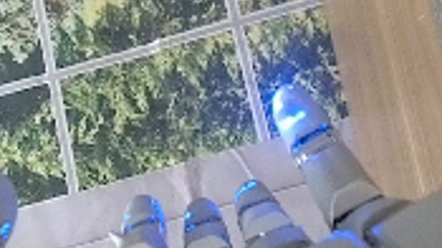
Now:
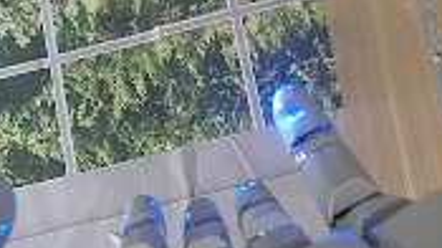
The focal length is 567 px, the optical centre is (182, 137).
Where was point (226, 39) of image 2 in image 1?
[227, 49]
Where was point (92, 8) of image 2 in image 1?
[90, 22]
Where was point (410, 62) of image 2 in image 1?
[424, 74]
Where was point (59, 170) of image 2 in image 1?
[61, 189]
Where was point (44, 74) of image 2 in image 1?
[42, 91]
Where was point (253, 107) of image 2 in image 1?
[258, 119]
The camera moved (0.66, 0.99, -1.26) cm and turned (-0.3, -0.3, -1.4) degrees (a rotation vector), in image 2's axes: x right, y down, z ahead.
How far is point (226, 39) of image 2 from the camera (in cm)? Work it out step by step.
In image 1: (227, 49)
Lens distortion: small, but non-square pixels can throw off triangulation
Estimated depth ≈ 57.9 cm
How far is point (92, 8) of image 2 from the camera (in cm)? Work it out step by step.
In image 1: (90, 22)
Lens distortion: small, but non-square pixels can throw off triangulation
Estimated depth ≈ 59.7 cm
